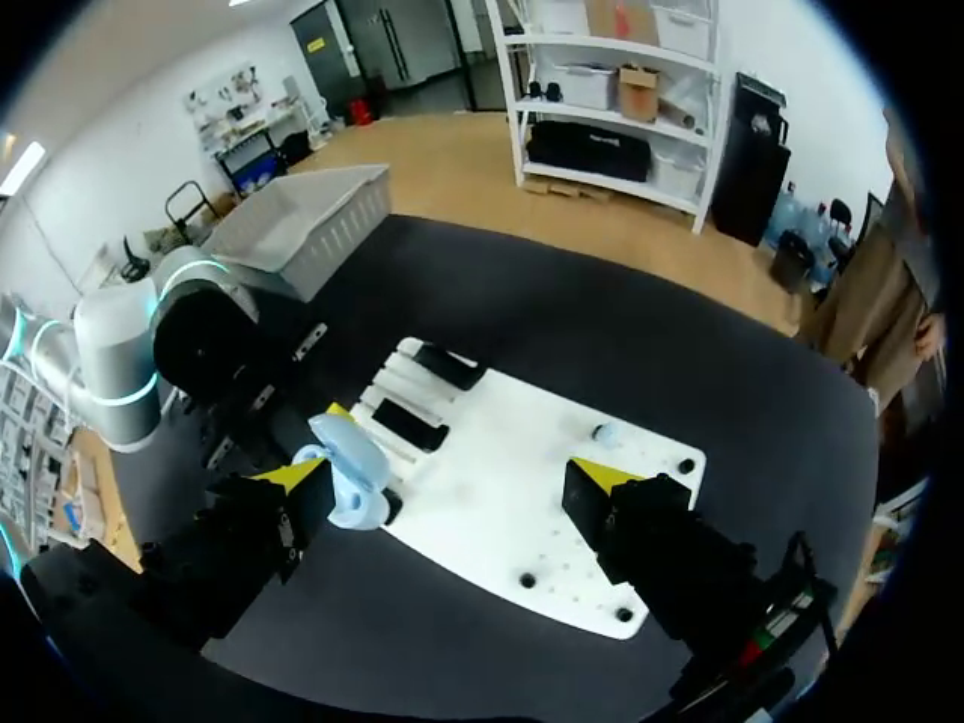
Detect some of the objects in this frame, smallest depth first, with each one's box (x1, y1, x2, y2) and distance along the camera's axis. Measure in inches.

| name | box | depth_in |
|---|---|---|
| white board | [351, 339, 706, 639] | 8.3 |
| gray plastic crate | [203, 164, 392, 301] | 20.6 |
| white storage bin | [651, 142, 705, 200] | 48.2 |
| black case | [527, 120, 651, 182] | 58.3 |

